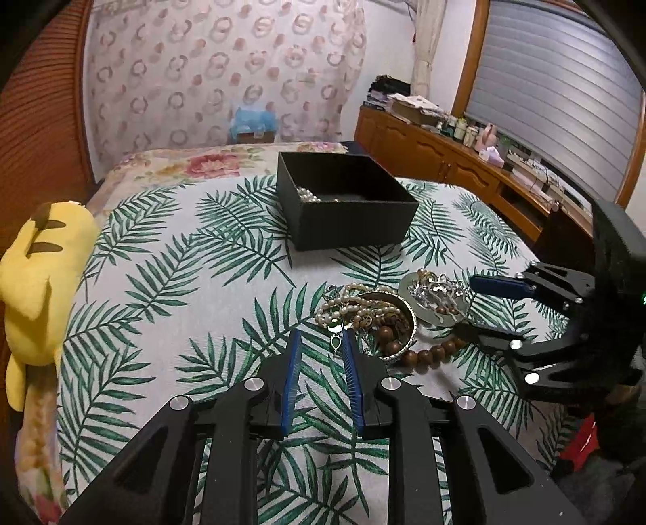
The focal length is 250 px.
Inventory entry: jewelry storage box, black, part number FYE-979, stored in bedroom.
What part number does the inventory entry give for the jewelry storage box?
The part number is FYE-979.

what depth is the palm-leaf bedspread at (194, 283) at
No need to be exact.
The distance between the lens and the palm-leaf bedspread at (194, 283) is 0.20 m.

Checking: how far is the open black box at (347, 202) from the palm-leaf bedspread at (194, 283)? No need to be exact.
Measured point to point, the open black box at (347, 202) and the palm-leaf bedspread at (194, 283) are 0.15 m apart.

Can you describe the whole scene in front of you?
I'm looking at a bedroom, with a bed covered by a white cloth patterned with green palm leaves. On it are an open black box and a pile of beaded jewelry, and a yellow plush toy sits off to the left. Behind the bed are a patterned curtain, a long wooden cabinet with assorted items on top, and a window with closed blinds.

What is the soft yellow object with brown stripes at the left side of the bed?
It is a yellow plush toy.

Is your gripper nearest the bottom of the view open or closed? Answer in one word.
Open

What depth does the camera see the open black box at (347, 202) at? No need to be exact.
The depth at the open black box at (347, 202) is 0.21 m.

